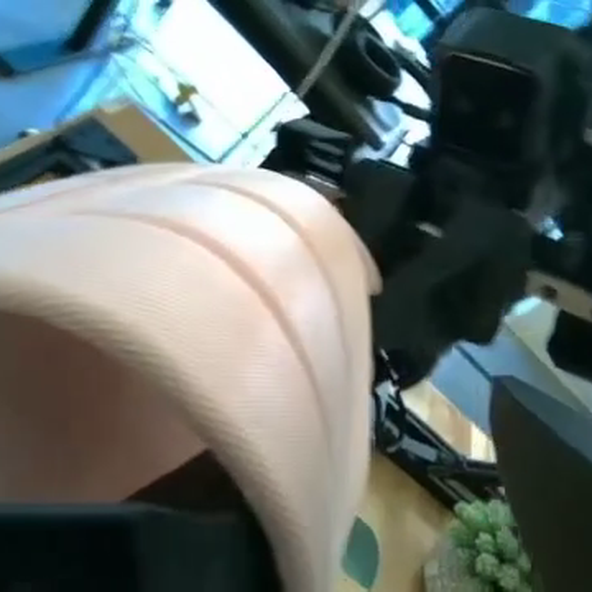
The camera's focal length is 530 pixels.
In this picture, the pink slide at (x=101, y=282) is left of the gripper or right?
left
